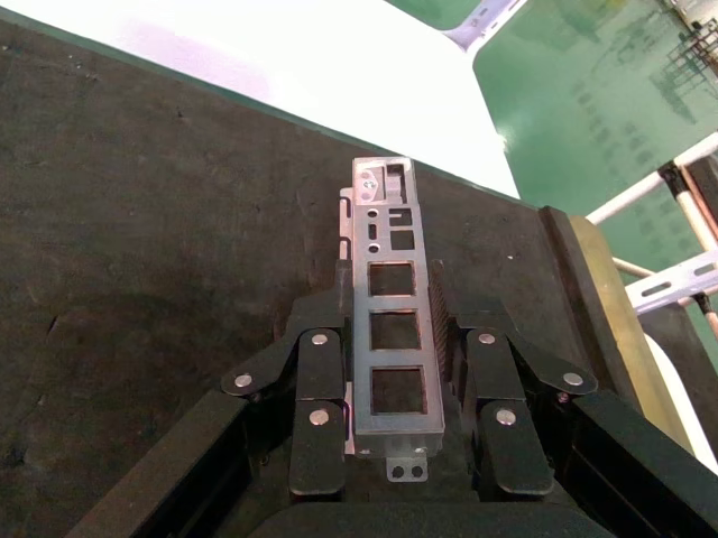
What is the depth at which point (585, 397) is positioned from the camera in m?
0.103

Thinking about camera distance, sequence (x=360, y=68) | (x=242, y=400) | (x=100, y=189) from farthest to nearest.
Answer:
1. (x=360, y=68)
2. (x=100, y=189)
3. (x=242, y=400)

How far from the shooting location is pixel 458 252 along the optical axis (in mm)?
291

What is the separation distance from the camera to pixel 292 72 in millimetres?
479

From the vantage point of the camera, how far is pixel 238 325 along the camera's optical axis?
192 millimetres

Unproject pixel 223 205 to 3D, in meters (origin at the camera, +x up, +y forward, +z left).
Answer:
(0.028, 0.215, 0.059)

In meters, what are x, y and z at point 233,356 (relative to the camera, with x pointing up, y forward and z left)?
(-0.033, 0.185, 0.047)

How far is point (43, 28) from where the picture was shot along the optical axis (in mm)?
208

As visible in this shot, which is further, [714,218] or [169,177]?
[714,218]

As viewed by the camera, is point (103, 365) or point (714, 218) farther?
point (714, 218)

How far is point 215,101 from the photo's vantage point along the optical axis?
0.791 ft

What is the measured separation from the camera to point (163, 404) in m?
0.164

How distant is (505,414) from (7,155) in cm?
18.7

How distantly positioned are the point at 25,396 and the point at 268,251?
10.4 centimetres

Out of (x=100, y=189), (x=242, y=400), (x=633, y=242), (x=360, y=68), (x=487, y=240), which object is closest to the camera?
(x=242, y=400)

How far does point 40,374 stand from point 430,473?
15.2cm

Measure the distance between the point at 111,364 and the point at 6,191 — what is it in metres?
0.071

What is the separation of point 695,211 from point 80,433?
3.330 ft

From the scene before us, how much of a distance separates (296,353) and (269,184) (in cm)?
13.1

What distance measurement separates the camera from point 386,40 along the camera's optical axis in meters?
0.625

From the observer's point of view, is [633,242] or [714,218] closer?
[714,218]

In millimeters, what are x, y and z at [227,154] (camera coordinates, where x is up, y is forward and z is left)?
(54, 229, 61)

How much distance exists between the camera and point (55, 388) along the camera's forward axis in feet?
0.493
